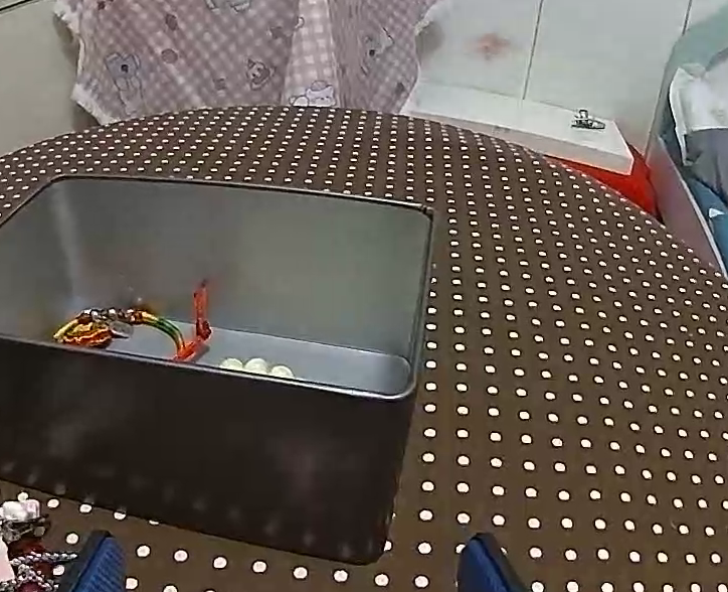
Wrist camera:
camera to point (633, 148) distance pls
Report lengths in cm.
approx. 163.0 centimeters
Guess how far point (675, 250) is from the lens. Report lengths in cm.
approx. 34.8 centimeters
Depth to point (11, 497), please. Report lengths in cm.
approx. 17.2 centimeters
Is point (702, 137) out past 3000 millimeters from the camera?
nope
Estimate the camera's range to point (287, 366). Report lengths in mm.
approx. 232 millimeters
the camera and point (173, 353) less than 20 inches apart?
yep
